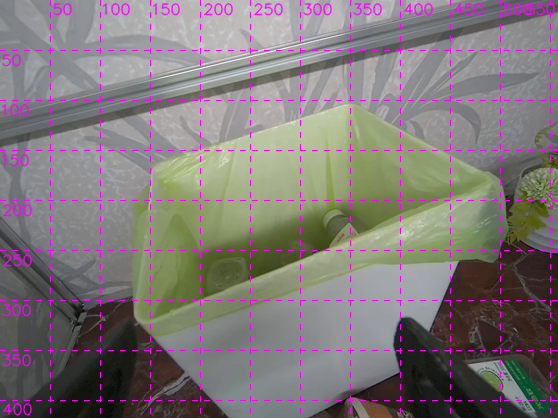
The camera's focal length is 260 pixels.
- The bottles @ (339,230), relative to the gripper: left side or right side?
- Right, as far as I can tell.
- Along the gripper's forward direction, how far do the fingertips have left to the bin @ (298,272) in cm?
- 7.7 centimeters in the pointing direction.
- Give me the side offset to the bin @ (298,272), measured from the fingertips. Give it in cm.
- Should be 2.4 centimeters to the right.
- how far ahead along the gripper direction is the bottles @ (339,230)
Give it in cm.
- About 28.0 centimeters, forward only.
